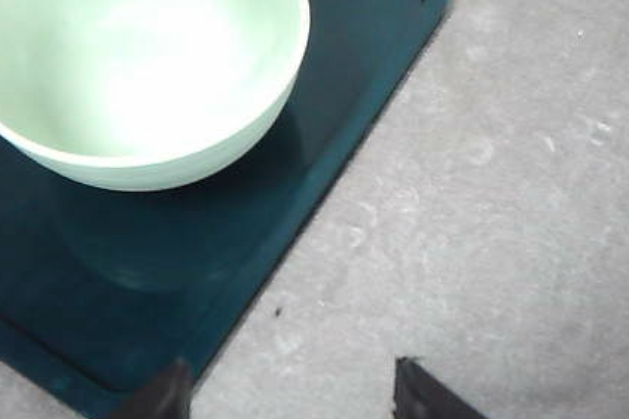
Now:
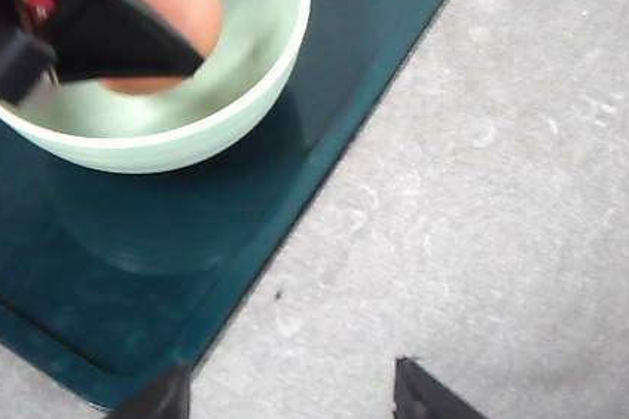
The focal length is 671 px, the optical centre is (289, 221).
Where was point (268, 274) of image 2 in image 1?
[268, 290]
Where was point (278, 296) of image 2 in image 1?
[278, 313]
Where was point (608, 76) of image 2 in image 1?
[604, 95]
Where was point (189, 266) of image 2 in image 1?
[189, 283]
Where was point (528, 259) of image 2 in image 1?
[526, 276]
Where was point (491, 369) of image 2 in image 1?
[490, 386]
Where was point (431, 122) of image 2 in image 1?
[430, 140]
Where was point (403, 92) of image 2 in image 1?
[402, 111]
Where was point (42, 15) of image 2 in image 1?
moved
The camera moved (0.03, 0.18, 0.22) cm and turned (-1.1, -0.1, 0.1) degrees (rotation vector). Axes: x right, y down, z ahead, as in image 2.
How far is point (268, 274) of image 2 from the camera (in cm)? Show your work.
In image 1: (268, 290)
Lens distortion: small
With the camera's turn undone = (268, 290) rotated by (1.1, 0.1, -0.1) degrees = (269, 277)
Shift in y = 277 - 274 = 3 px, too small to triangulate
Depth by eye: about 27.2 cm
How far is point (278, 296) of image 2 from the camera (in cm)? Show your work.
In image 1: (278, 313)
Lens distortion: small
With the camera's turn undone = (278, 313) rotated by (1.1, 0.1, -0.1) degrees = (279, 300)
Shift in y = 300 - 296 = 4 px, too small to triangulate
Depth by eye: about 26.7 cm
